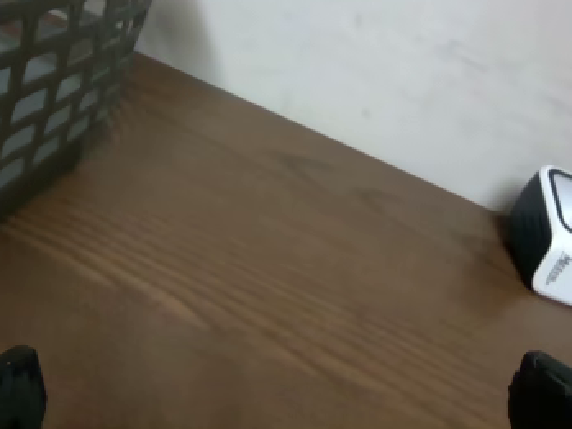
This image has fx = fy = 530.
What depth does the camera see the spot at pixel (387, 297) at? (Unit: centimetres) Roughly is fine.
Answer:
42 cm
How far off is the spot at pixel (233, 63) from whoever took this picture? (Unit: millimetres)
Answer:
604 mm
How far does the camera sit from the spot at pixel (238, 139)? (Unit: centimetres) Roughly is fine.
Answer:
53 cm
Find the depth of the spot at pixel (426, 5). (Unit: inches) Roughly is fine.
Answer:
21 in
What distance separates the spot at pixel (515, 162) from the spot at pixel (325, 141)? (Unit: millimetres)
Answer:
219 mm
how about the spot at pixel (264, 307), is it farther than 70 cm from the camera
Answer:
No
